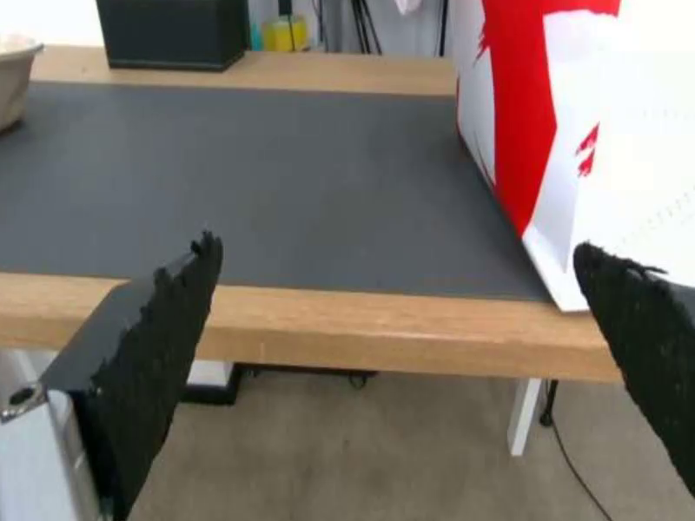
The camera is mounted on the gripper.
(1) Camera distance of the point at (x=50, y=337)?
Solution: About 28cm.
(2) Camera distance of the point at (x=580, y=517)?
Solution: About 110cm.
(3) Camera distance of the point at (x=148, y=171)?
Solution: About 43cm.
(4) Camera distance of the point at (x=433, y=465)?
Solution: About 119cm.
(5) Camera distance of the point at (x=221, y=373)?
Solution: About 131cm.
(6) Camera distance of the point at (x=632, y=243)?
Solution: About 23cm.
